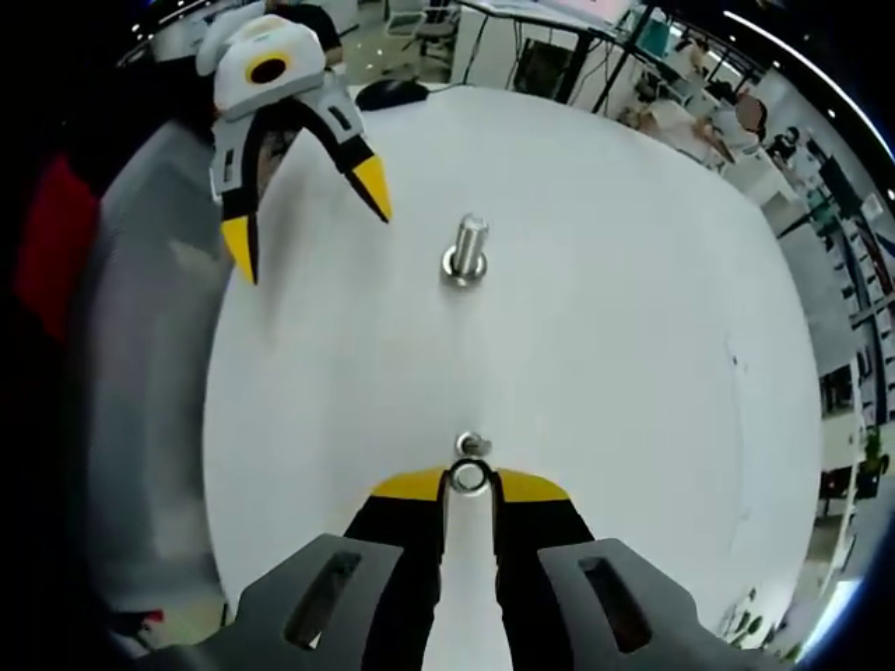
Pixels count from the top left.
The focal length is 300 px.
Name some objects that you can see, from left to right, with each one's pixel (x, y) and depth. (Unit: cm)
black computer mouse: [388, 92], 30.4 cm
silver metal bolt: [464, 262], 21.4 cm
silver metal bolt: [471, 445], 19.3 cm

